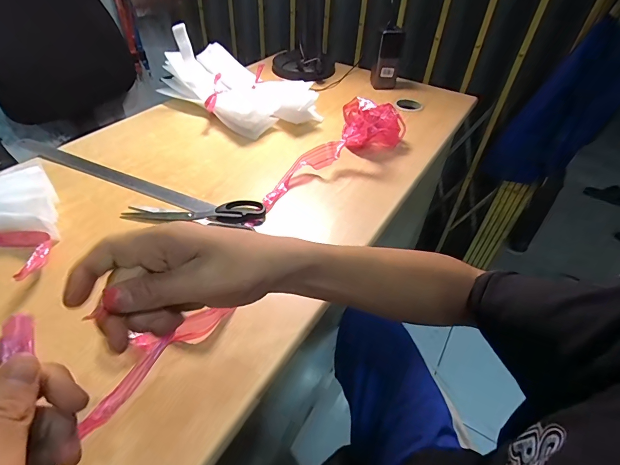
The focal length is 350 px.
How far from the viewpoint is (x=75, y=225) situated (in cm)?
49.4

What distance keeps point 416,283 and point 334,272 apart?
9.4 centimetres

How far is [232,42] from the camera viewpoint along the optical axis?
1360 mm

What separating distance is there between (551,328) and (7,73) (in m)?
1.558

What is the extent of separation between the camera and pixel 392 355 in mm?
614

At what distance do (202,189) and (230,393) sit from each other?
13.43 inches

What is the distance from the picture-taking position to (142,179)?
573 millimetres

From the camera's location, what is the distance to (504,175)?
108.1 cm

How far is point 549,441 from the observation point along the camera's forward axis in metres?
0.242

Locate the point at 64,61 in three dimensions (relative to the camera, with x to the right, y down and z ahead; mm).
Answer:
(-871, -604, 1226)

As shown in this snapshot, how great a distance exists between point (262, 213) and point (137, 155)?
30.2 cm

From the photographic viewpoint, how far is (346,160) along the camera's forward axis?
642mm

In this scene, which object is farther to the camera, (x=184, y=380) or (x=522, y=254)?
(x=522, y=254)

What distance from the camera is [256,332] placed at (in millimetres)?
383

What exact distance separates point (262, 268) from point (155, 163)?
0.475m

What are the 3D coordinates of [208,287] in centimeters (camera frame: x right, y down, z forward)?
(-6.2, 3.4, 21.6)

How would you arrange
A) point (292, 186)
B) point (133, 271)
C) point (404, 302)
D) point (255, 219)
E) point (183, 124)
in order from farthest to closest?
point (183, 124) > point (292, 186) > point (255, 219) > point (404, 302) > point (133, 271)

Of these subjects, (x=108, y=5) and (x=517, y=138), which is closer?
(x=517, y=138)

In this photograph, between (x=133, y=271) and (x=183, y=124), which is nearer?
(x=133, y=271)

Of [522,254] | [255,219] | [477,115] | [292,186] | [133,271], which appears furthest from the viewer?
[522,254]

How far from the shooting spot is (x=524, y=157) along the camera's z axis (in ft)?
3.292

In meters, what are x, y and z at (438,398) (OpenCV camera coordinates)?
(0.193, 0.248, 0.536)

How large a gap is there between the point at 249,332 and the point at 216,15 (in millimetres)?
1365
